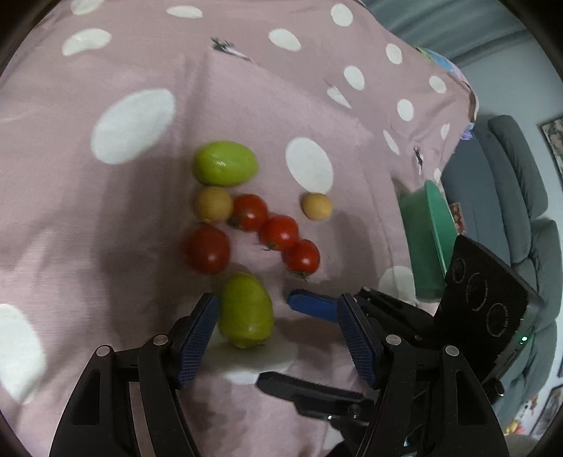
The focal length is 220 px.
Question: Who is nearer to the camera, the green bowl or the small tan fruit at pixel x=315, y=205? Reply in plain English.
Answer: The small tan fruit is closer.

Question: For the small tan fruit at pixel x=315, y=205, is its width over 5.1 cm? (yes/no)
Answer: no

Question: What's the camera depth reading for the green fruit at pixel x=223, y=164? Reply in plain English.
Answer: It's 13.3 cm away.

